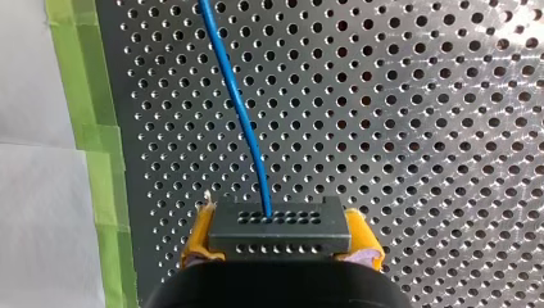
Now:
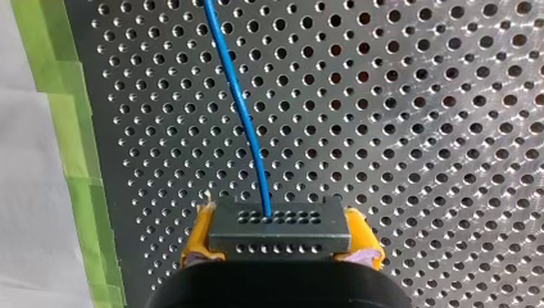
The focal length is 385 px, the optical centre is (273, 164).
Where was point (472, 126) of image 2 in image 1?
[458, 189]
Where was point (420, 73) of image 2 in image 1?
[412, 144]
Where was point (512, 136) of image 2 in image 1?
[491, 198]
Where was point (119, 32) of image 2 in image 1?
[156, 103]
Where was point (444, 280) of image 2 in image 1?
out of view
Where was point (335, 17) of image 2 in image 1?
[342, 97]
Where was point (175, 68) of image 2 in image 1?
[203, 133]
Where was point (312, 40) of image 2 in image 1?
[322, 115]
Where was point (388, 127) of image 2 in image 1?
[386, 187]
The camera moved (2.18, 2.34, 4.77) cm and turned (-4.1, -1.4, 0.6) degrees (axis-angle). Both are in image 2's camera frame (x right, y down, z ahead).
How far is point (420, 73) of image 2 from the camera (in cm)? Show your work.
Match in image 1: (412, 144)
Lens distortion: small
Without the rotation = (412, 144) rotated by (4.1, 1.4, -0.6) degrees = (423, 114)
Parallax in y = 114 - 73 = 41 px
Pixels from centre = 114 - 164 = -50 px
Depth = (focal length * move down - pixels from centre * move ahead) / parallax = (385 * 2.34 - (-50) * 4.77) / 41 = (900.9 - (-238.5)) / 41 = 1139.4 / 41 = 27.8 cm
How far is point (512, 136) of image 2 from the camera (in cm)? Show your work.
Match in image 1: (491, 198)
Lens distortion: small
Without the rotation = (491, 198) rotated by (4.1, 1.4, -0.6) degrees = (503, 168)
Parallax in y = 168 - 136 = 32 px
Pixels from centre = 168 - 164 = 4 px
Depth = (focal length * move down - pixels from centre * move ahead) / parallax = (385 * 2.34 - 4 * 4.77) / 32 = (900.9 - 19.08) / 32 = 881.82 / 32 = 27.6 cm
